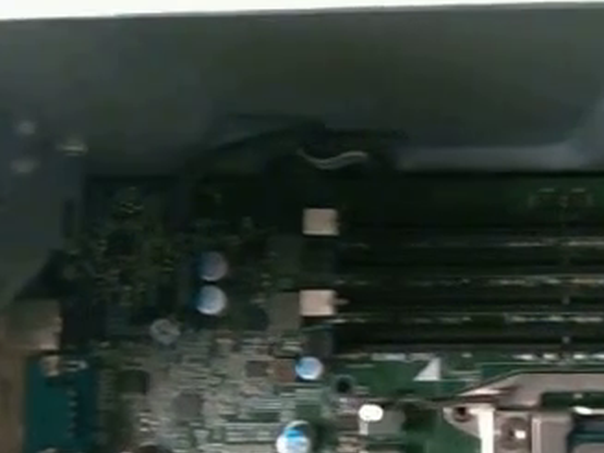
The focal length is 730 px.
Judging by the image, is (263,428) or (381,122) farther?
(263,428)

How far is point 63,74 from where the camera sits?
0.124 m

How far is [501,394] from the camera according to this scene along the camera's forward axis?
188 millimetres

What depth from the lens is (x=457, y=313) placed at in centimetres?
19.3

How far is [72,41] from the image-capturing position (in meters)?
0.110

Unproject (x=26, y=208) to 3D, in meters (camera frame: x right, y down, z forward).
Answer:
(-0.055, -0.004, 0.157)

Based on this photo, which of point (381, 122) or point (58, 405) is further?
point (58, 405)

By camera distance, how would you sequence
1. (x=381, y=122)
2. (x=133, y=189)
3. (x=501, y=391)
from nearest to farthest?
(x=381, y=122) < (x=501, y=391) < (x=133, y=189)

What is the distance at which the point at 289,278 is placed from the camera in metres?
0.203

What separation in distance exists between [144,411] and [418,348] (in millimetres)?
77

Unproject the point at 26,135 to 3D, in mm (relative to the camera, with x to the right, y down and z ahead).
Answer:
(-52, -17, 149)

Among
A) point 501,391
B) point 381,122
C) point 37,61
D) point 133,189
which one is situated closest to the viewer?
point 37,61

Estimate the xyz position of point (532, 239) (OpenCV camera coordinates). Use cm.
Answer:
(6.2, 0.4, 19.1)

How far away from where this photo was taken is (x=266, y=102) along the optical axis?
14.6 centimetres

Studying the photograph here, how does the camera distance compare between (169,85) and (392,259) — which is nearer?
(169,85)

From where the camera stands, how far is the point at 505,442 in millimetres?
183

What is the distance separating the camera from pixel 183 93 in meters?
0.138

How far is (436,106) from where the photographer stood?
15.1 cm

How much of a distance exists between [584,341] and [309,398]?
0.249 ft

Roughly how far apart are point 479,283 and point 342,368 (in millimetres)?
44

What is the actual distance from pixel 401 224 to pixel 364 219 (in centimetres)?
1.0

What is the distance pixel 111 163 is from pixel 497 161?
100mm

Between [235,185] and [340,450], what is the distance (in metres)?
0.078
